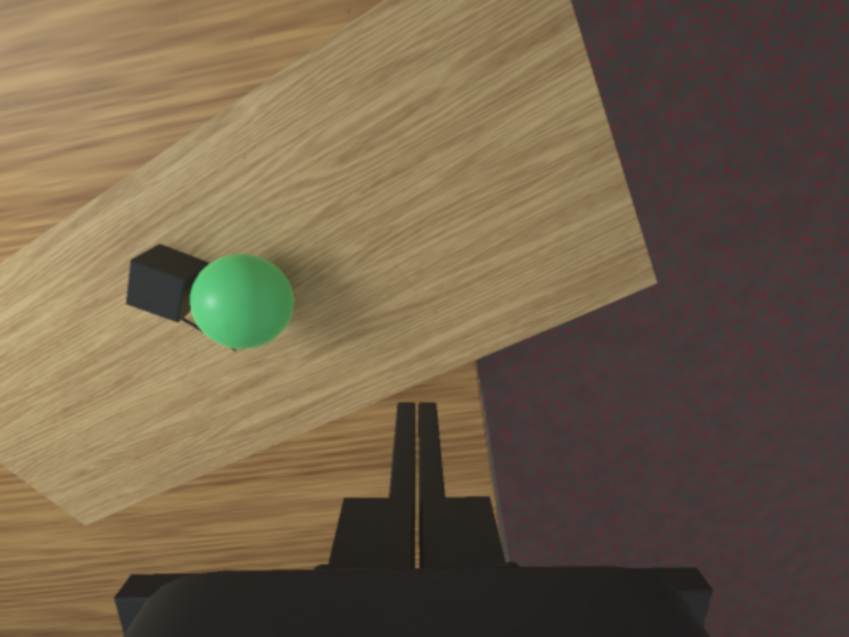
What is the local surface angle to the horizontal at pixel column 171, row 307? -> 2 deg
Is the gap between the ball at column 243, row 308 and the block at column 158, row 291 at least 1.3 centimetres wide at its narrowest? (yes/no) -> no
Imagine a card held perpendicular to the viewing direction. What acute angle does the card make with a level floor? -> 28 deg
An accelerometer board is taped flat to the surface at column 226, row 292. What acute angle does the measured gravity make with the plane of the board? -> 53 deg
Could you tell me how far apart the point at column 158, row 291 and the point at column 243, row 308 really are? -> 7.4 centimetres
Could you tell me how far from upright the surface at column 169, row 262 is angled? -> 0 deg
